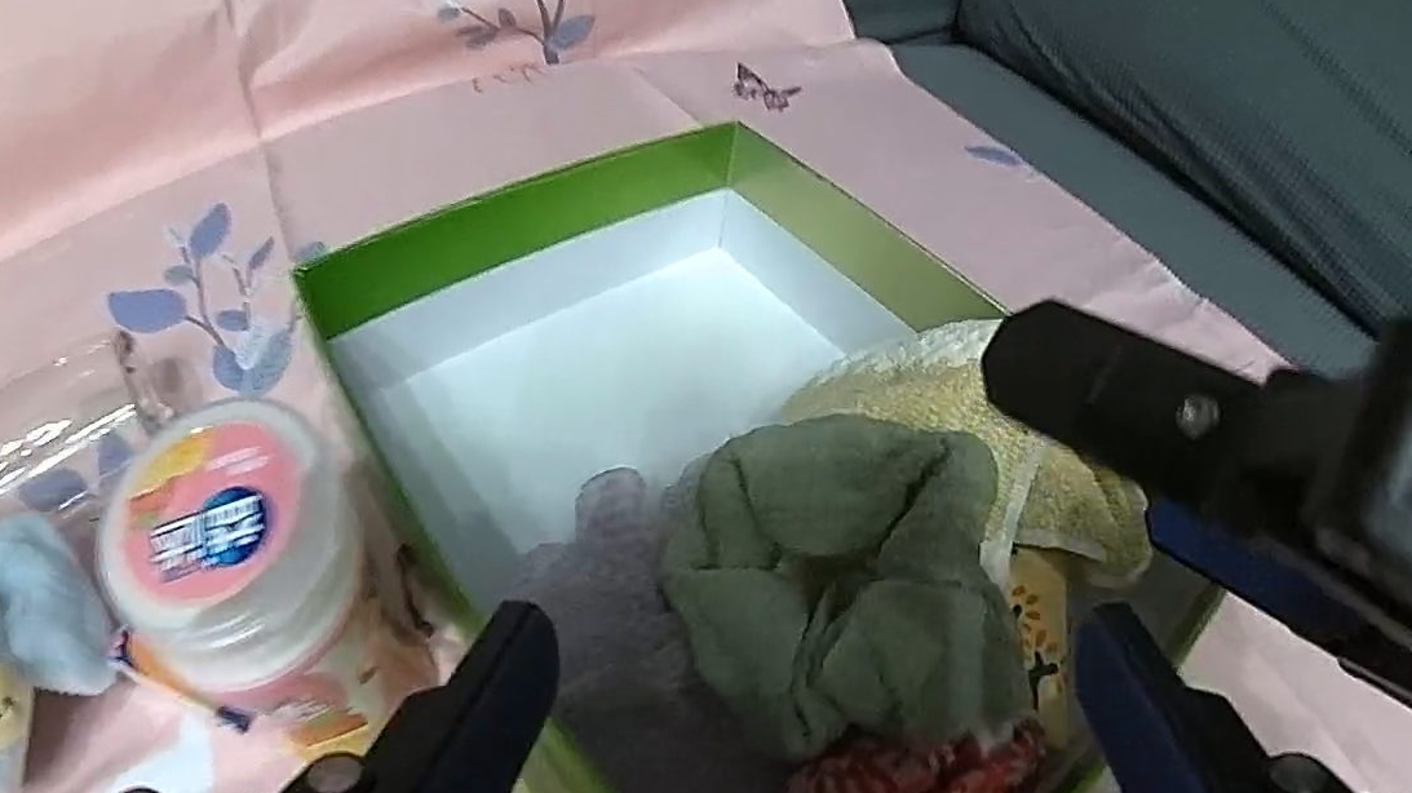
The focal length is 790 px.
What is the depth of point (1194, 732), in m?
0.08
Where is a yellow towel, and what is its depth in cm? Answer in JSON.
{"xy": [1070, 506], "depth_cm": 23.6}
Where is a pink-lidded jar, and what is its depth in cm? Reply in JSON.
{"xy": [230, 536], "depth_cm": 12.6}
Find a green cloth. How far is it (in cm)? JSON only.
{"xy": [833, 594], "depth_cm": 18.4}
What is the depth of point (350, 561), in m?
0.14
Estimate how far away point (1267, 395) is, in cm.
7.9
